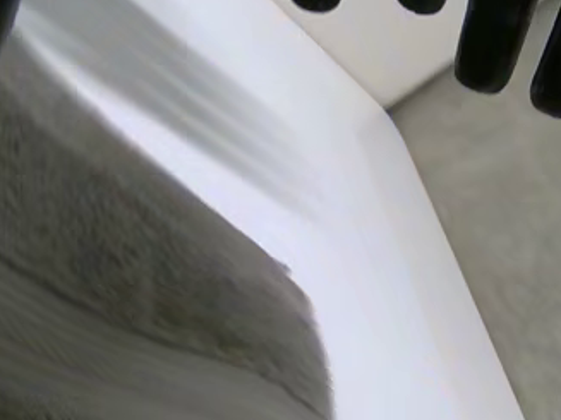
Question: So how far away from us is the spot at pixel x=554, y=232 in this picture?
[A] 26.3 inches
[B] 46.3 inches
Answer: A

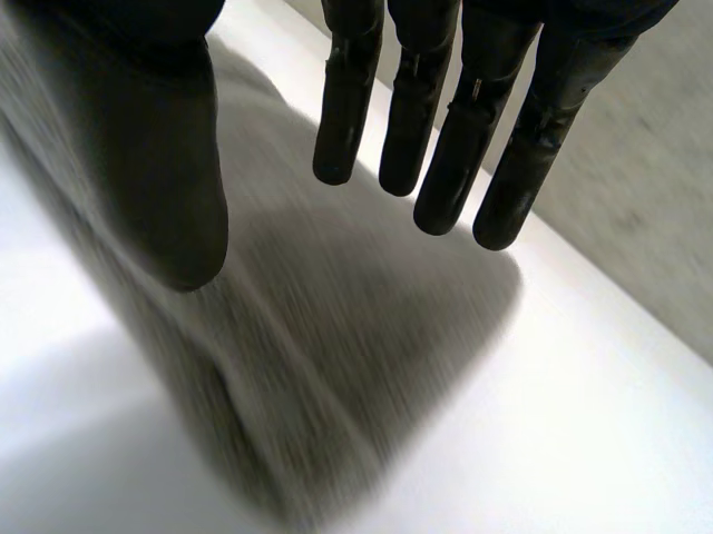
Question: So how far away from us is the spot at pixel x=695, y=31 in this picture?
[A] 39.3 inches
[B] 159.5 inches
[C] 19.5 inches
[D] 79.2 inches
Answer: C

